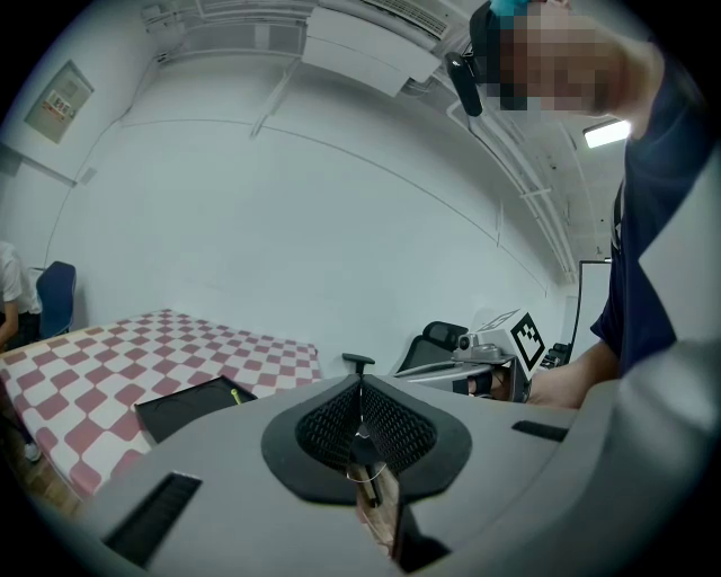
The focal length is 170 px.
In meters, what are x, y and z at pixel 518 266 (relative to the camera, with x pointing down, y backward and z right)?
(-0.325, -1.902, 2.266)

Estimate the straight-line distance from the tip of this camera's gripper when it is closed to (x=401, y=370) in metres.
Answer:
1.250

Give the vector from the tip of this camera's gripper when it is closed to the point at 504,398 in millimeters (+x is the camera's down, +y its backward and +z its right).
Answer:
(61, -17, 142)

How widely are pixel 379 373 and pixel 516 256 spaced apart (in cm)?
242.2

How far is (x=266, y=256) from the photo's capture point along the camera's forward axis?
0.926m

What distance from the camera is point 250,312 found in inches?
35.74

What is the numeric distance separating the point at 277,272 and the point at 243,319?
35.4 cm

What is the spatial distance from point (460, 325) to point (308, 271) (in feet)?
4.706

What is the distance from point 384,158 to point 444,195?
647 millimetres

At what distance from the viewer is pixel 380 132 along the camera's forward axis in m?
1.137

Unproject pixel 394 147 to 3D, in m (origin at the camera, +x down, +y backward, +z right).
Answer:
(-1.212, -1.185, 0.295)

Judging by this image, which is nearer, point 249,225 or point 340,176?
point 249,225

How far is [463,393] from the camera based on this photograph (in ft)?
0.431

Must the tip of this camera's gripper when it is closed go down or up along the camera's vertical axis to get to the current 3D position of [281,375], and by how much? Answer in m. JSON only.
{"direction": "down", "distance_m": 0.283}

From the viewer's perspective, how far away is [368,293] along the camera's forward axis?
115.1 cm

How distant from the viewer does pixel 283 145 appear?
35.78 inches

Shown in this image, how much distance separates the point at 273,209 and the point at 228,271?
462 mm

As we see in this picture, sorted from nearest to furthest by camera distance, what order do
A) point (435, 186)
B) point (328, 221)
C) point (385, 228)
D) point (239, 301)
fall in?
point (239, 301), point (328, 221), point (385, 228), point (435, 186)

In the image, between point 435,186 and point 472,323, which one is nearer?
point 435,186

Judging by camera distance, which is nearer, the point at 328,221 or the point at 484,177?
the point at 328,221

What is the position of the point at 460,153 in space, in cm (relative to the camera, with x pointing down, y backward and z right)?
(-153.8, -146.0, 113.3)

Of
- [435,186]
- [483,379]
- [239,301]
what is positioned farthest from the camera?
[435,186]

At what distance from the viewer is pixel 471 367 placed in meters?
0.148

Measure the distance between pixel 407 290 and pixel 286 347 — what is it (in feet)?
2.974

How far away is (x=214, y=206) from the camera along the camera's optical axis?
0.798m

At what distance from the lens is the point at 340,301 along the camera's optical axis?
1088 millimetres

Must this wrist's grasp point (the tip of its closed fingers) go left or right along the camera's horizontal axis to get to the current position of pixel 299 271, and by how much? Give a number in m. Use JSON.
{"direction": "left", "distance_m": 0.379}
